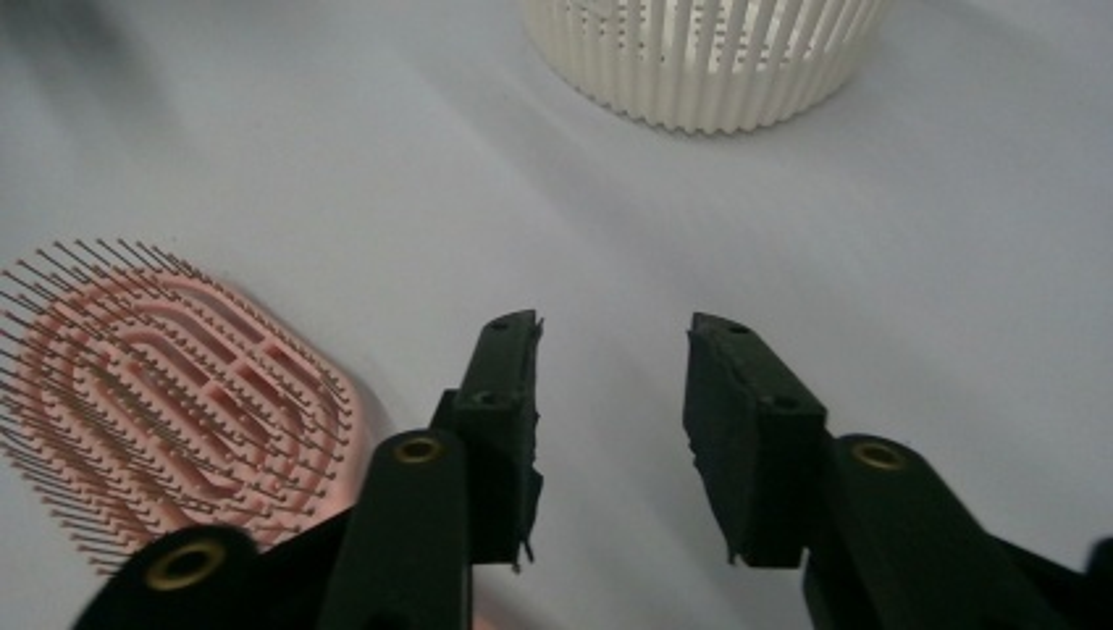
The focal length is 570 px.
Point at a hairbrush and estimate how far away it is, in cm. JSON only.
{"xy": [182, 423], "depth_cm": 16.3}
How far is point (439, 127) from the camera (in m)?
0.229
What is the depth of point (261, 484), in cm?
15.2
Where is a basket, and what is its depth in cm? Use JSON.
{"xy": [710, 66], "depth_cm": 18.8}
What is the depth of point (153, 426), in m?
0.164
